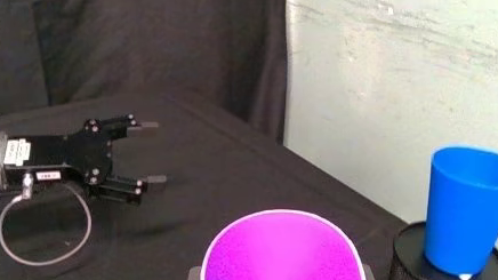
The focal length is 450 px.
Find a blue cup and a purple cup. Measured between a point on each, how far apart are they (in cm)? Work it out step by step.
Blue cup: pixel (478, 185), depth ≈ 28.9 cm
Purple cup: pixel (282, 277), depth ≈ 17.0 cm
Difference in the image plane ≈ 13.8 cm
Depth difference = 28.9 - 17.0 = 11.9 cm
Distance = sqrt(difference in the image plane^2 + depth difference^2) = sqrt(13.8^2 + 11.9^2) = 18.2 cm
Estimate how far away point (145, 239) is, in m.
0.505
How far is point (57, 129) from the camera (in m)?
0.757
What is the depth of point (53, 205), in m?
0.557
